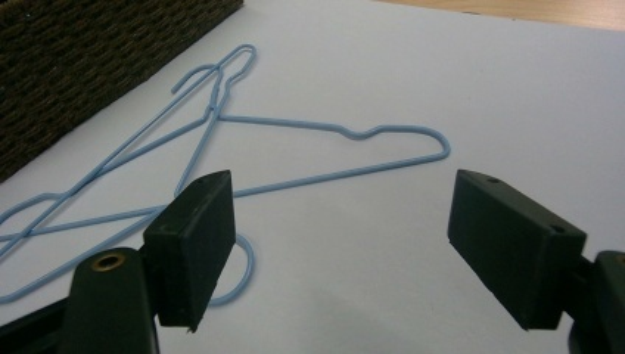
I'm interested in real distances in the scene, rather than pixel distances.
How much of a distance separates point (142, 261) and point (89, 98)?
0.371 m

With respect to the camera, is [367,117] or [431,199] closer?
[431,199]

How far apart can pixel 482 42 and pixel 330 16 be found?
0.177m

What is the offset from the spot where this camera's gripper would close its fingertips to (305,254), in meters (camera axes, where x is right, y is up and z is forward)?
(-0.013, -0.045, 0.101)

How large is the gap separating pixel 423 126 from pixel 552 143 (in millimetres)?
89

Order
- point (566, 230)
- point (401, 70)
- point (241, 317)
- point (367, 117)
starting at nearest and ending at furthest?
point (566, 230), point (241, 317), point (367, 117), point (401, 70)

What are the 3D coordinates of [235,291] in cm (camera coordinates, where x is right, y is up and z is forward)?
(-5.0, -7.4, 20.6)

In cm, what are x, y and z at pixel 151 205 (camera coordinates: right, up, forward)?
(-13.4, -2.4, 26.6)

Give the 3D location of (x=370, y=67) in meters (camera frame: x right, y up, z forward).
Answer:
(0.058, 0.109, 0.318)

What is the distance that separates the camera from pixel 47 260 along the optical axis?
0.253m

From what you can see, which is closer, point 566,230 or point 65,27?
point 566,230

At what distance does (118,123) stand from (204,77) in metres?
0.104

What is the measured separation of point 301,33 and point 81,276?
37.5 cm

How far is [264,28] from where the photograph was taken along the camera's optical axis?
1.331ft

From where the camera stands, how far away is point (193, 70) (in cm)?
37.5

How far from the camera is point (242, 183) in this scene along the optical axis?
26.1 centimetres

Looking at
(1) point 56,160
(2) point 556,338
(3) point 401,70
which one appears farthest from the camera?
(1) point 56,160

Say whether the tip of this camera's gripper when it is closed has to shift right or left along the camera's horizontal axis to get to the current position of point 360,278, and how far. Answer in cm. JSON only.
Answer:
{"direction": "right", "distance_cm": 2.1}

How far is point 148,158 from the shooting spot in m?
0.302

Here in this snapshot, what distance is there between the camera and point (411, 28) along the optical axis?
13.52 inches

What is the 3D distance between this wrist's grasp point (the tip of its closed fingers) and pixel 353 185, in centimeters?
12.9

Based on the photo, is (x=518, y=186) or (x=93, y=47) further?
(x=93, y=47)

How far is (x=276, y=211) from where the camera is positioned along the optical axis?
0.238 metres

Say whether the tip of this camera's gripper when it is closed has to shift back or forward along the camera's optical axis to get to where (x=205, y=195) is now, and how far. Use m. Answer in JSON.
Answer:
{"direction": "back", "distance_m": 0.031}

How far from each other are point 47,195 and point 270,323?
0.827ft

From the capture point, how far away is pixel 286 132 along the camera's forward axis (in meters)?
0.286

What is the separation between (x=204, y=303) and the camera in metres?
0.075
